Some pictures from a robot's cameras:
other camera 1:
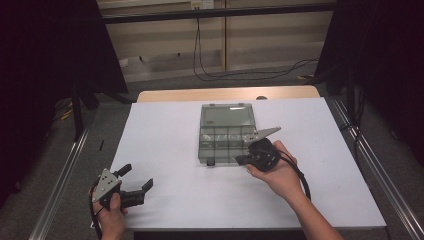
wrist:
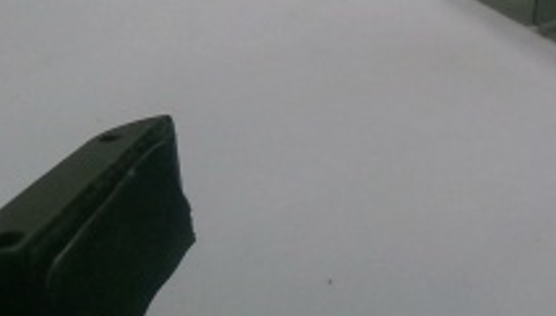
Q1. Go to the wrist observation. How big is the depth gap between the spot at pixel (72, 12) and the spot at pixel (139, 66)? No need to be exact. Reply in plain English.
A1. The distance from the camera to the spot at pixel (72, 12) exceeds that to the spot at pixel (139, 66) by 6 centimetres.

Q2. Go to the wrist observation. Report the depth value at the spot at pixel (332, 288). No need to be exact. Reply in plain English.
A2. From where the picture was taken, the spot at pixel (332, 288) is about 17 centimetres away.

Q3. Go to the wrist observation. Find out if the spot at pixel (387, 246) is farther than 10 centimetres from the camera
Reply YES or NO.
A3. YES

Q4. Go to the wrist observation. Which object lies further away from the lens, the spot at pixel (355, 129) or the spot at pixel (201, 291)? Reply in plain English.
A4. Of the pair the spot at pixel (355, 129) and the spot at pixel (201, 291), the one farther out is the spot at pixel (355, 129).

